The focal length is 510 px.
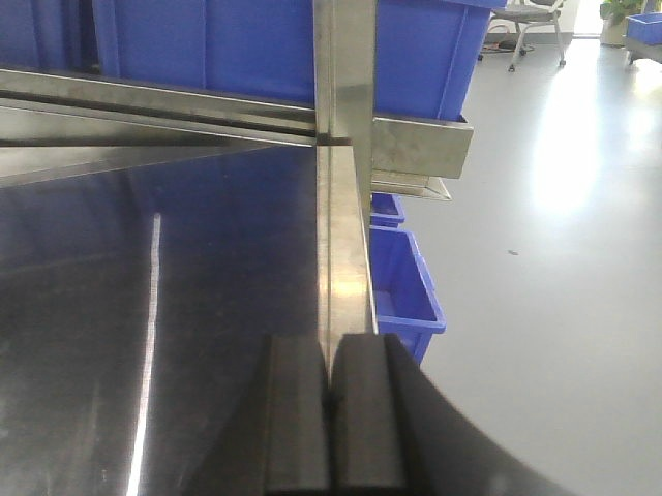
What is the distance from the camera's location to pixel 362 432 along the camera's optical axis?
0.279 feet

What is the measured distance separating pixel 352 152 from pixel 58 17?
0.39m

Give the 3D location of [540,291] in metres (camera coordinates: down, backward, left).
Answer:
(0.197, -1.657, -0.685)

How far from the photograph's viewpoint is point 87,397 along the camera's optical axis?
25.9cm

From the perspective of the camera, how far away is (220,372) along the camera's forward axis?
280 millimetres

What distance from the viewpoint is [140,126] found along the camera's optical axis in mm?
571

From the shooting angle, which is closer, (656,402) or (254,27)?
(254,27)

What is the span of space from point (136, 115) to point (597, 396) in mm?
1221

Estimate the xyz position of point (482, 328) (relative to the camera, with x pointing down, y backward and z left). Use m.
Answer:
(0.282, -1.489, -0.448)

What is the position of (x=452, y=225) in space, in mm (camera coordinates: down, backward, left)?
(-22, -2069, -502)

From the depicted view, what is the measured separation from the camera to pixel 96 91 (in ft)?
1.94

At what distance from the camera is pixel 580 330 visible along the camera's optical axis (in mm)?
1478

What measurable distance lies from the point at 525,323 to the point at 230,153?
1.22 metres

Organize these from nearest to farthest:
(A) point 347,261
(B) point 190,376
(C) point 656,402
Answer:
(B) point 190,376, (A) point 347,261, (C) point 656,402

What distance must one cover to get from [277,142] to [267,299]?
11.40 inches

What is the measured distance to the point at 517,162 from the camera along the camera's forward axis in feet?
8.75

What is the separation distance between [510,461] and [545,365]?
142.1 centimetres

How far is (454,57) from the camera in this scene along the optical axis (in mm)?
617

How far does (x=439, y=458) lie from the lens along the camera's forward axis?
7.2 cm

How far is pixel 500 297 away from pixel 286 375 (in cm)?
163.9

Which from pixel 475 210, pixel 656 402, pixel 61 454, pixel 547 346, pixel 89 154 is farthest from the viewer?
pixel 475 210

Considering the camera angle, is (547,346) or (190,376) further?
(547,346)

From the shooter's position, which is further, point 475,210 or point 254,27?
point 475,210
